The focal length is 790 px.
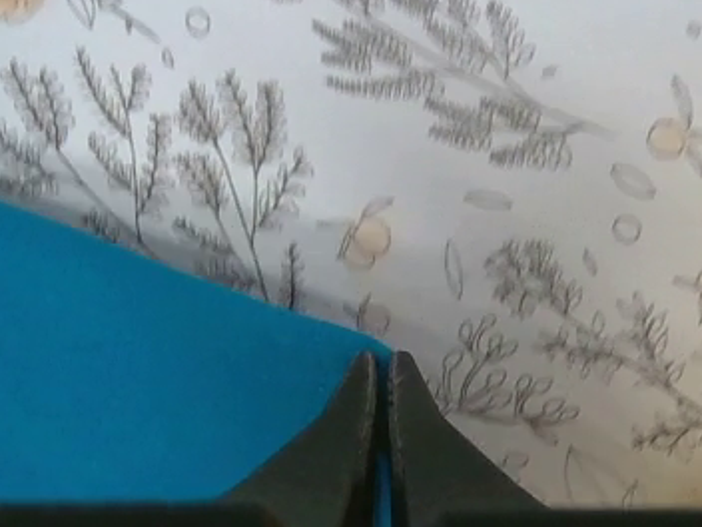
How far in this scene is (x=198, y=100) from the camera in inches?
7.85

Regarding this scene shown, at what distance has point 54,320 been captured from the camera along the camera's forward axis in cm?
19.1

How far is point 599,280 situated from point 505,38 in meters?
0.061

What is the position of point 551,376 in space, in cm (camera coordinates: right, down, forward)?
(4.8, 2.7, 18.7)

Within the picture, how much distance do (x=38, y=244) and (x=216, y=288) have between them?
0.047 m

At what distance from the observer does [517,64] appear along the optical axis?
0.603 ft

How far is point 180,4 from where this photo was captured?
199mm

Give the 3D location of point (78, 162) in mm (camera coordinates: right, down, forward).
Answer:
(-70, -26, 207)

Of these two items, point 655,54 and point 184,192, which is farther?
point 184,192

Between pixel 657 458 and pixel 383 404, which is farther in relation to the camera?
pixel 657 458

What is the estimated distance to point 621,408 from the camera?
0.184 metres

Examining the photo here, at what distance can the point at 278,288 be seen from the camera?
198 millimetres

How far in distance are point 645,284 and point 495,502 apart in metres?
0.118

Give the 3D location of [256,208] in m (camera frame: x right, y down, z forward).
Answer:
(-0.024, -0.014, 0.198)

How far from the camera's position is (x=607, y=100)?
18.0cm

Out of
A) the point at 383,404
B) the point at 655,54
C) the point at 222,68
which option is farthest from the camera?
the point at 222,68

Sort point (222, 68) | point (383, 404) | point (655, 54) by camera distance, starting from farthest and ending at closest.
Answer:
1. point (222, 68)
2. point (655, 54)
3. point (383, 404)

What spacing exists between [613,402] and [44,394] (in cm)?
13.7

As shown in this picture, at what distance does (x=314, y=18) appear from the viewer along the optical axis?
193 mm

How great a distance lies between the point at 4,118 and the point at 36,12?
0.029 meters

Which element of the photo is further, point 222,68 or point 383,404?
point 222,68

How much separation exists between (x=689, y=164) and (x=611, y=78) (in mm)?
27

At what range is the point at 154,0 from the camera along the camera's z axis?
200mm
